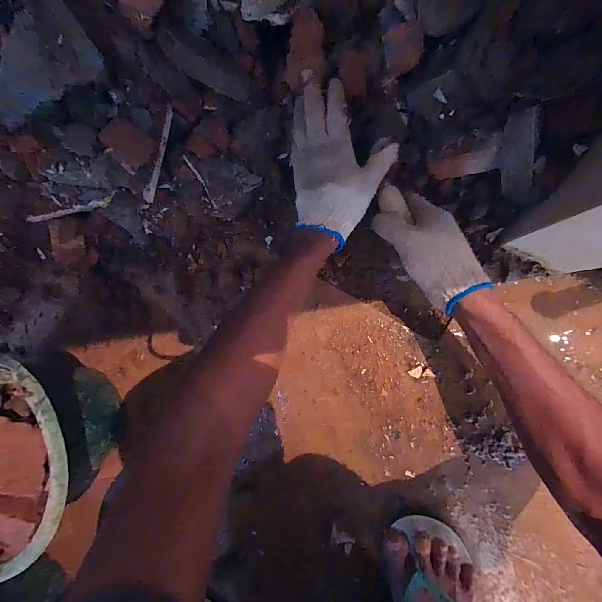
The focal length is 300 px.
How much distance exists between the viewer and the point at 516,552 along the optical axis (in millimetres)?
413

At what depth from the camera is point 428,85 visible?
0.38 m

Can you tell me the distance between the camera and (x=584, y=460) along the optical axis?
10.77 inches

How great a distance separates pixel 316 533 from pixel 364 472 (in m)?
0.13

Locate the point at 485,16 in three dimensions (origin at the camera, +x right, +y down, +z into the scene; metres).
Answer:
(0.191, -0.294, 0.315)

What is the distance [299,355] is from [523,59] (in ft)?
1.39

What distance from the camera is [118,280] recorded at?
0.50 metres

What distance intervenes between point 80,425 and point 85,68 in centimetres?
41.3

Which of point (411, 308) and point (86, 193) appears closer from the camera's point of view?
point (86, 193)

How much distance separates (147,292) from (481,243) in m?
0.51

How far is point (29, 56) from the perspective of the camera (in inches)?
11.73

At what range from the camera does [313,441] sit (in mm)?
459

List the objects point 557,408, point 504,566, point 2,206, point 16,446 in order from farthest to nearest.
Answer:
point 504,566
point 2,206
point 16,446
point 557,408

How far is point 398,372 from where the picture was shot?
1.453 ft

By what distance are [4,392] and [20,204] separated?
0.23 meters

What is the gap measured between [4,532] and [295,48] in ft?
2.08

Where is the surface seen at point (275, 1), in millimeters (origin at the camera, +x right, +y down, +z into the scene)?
(-28, -326, 332)

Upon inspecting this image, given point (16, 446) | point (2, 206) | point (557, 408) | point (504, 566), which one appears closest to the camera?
point (557, 408)

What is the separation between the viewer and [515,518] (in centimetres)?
41.6

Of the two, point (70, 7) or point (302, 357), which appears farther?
point (302, 357)

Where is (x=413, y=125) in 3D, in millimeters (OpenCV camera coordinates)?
(152, -237, 410)

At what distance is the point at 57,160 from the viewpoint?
32.8 centimetres
